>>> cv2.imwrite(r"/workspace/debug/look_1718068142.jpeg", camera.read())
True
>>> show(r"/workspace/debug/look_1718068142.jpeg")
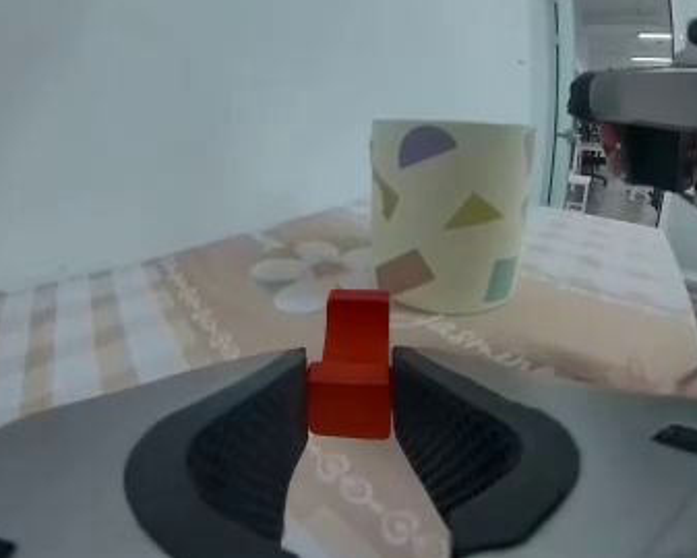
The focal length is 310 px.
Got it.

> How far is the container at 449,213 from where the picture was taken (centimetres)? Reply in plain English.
Estimated at 26.2 centimetres.
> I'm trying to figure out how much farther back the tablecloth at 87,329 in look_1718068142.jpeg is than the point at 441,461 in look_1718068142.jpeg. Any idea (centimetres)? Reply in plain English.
I'd say 18.3 centimetres.
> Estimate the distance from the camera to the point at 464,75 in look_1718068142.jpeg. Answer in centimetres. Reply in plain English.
Looks like 86.5 centimetres.
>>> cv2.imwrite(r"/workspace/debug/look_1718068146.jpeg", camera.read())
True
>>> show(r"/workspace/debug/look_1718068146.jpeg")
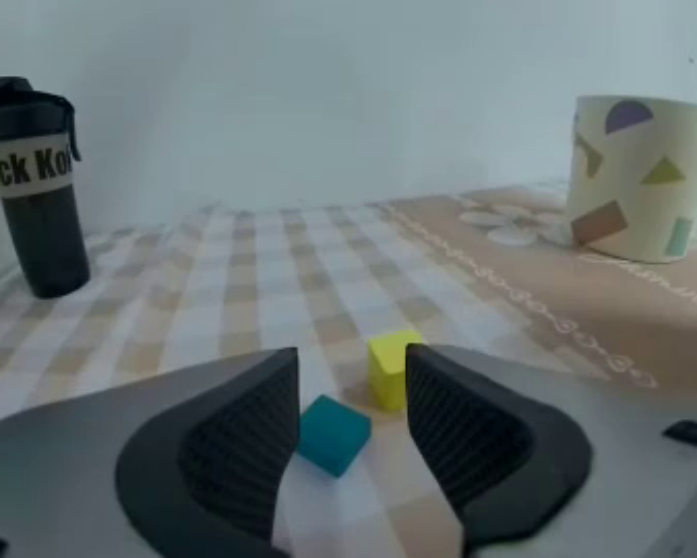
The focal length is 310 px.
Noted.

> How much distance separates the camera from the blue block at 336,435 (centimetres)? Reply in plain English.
The camera is 15.2 centimetres from the blue block at 336,435.
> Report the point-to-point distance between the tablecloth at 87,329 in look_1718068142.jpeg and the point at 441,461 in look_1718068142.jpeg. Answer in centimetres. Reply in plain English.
I'd say 33.9 centimetres.
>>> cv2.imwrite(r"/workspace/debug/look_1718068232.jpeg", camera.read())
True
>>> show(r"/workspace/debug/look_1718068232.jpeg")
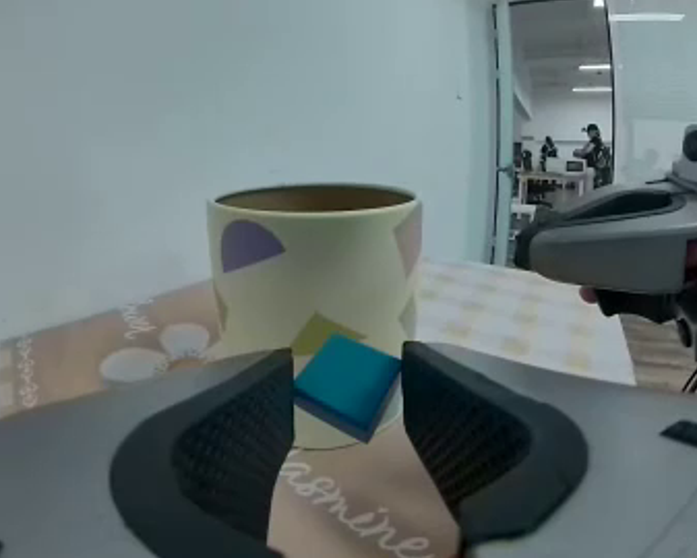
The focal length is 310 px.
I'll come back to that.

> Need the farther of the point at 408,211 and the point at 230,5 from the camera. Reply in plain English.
The farther one is the point at 230,5.
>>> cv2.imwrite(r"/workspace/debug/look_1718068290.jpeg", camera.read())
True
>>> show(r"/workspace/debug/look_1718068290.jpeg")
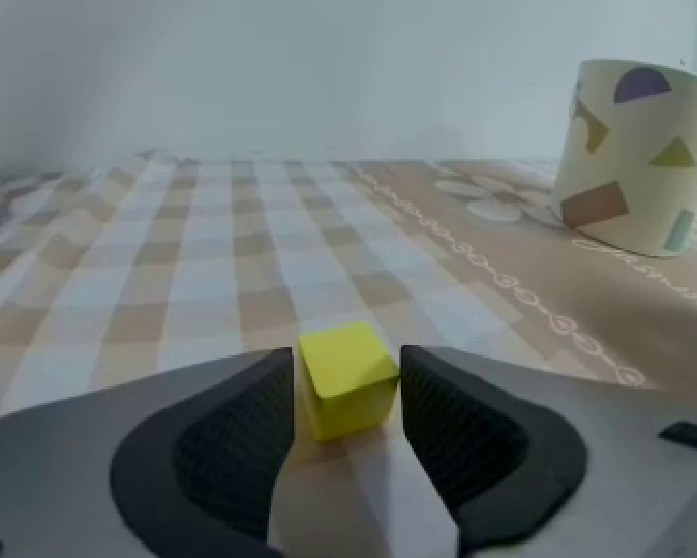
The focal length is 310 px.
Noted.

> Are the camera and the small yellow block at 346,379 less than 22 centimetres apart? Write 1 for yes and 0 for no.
1
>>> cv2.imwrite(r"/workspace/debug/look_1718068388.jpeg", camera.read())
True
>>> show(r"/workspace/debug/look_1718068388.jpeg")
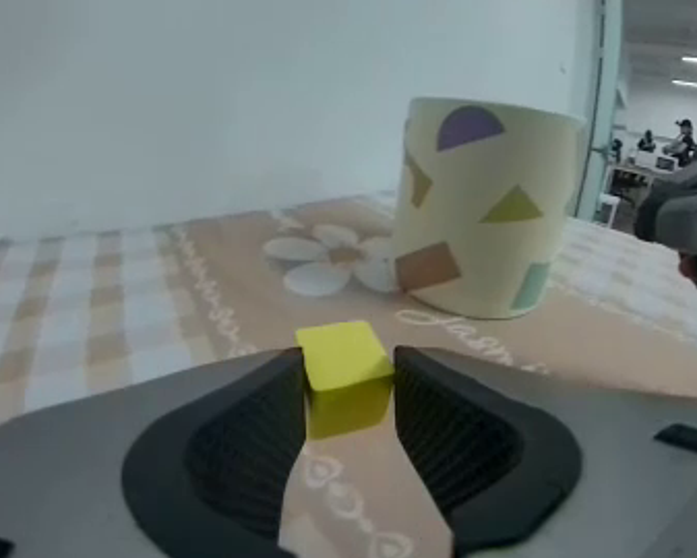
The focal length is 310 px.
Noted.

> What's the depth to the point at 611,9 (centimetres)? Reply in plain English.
Somewhere near 120.2 centimetres.
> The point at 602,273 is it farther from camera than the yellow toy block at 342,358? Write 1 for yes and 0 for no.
1
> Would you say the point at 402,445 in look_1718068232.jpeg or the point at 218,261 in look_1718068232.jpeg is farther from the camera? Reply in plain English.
The point at 402,445 in look_1718068232.jpeg is farther.
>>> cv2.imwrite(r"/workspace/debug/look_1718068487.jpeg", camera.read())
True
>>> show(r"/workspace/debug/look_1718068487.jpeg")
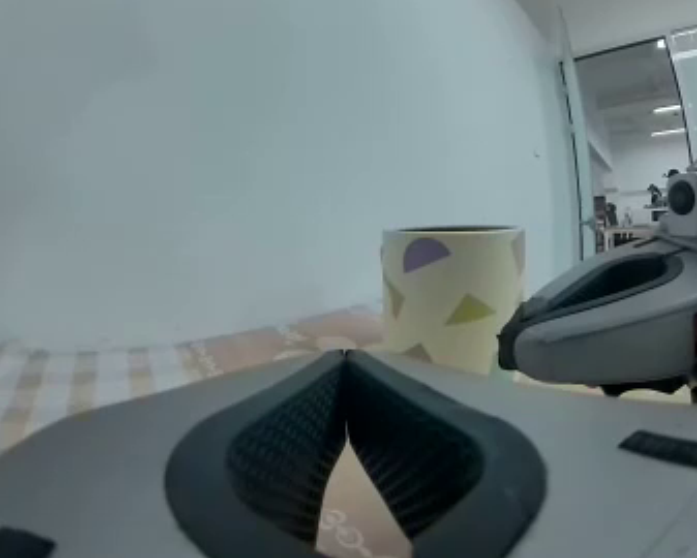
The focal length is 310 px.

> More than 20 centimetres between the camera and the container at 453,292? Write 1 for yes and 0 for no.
1
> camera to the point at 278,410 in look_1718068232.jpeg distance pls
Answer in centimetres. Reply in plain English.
About 10.4 centimetres.
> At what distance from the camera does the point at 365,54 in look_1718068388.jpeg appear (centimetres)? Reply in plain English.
The depth is 46.9 centimetres.
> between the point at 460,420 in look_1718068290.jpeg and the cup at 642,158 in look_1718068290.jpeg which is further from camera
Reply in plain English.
Looks like the cup at 642,158 in look_1718068290.jpeg.
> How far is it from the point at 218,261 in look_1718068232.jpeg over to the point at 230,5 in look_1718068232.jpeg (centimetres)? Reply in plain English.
Best guess: 50.7 centimetres.
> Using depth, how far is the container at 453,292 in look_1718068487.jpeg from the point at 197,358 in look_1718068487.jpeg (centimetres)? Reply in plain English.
It's about 35.8 centimetres.
